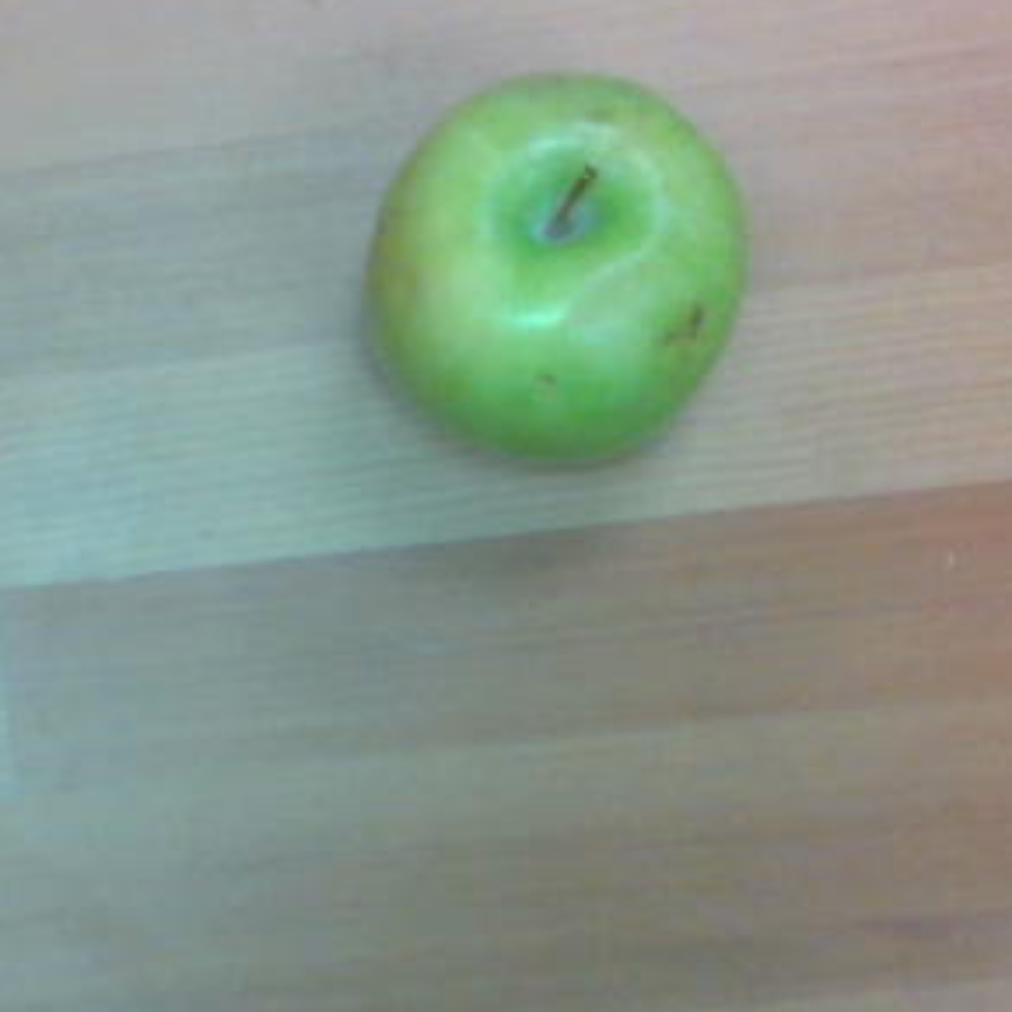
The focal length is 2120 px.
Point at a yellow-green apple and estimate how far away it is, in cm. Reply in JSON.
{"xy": [555, 264], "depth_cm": 36.9}
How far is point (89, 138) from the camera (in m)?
0.424
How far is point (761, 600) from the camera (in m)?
0.417
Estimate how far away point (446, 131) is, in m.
0.381
